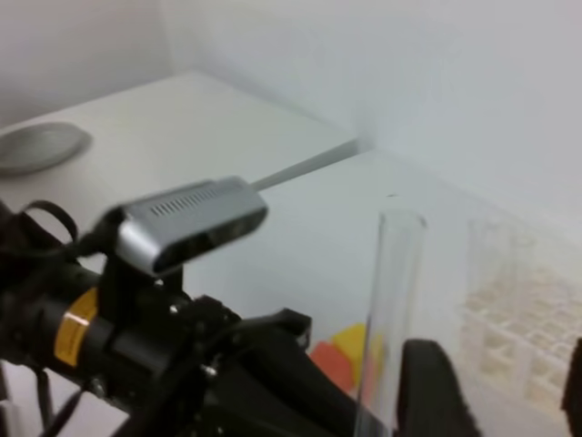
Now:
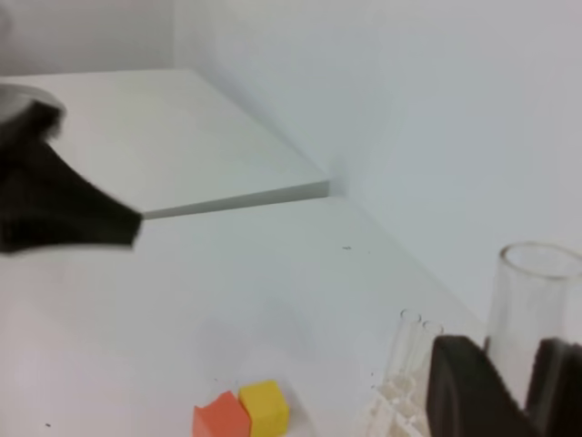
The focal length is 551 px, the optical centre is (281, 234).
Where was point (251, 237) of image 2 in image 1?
[297, 206]
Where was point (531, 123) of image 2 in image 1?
[547, 20]
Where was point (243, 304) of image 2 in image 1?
[309, 267]
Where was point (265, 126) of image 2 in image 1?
[279, 104]
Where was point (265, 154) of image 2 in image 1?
[287, 130]
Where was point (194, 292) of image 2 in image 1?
[260, 267]
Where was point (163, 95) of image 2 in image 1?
[174, 101]
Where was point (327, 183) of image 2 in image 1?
[355, 141]
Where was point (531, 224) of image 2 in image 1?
[571, 118]
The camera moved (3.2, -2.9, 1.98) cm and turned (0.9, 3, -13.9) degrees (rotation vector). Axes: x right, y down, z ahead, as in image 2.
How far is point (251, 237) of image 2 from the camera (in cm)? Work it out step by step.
In image 1: (297, 206)
Lens distortion: small
With the camera's turn undone = (297, 206) rotated by (-0.9, -3, 13.9) degrees = (274, 216)
Disparity in x = 274 - 251 = 23 px
Pixels from centre = 274 - 281 = -7 px
Depth = (focal length · move right - pixels from centre · move ahead) / disparity = (551 · 3.2 - (-7) · 1.98) / 23 = (1763.2 - (-13.86)) / 23 = 1777.06 / 23 = 77.3 cm
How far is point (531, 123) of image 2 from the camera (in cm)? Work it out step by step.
In image 1: (547, 20)
Lens distortion: small
With the camera's turn undone = (547, 20) rotated by (-0.9, -3, 13.9) degrees = (552, 100)
Disparity in y = 100 - 123 = -23 px
Pixels from centre = 100 - 234 = -134 px
Depth = (focal length · move down - pixels from centre · move ahead) / disparity = (551 · (-2.9) - (-134) · 1.98) / (-23) = (-1597.9 - (-265.32)) / (-23) = -1332.58 / (-23) = 57.9 cm
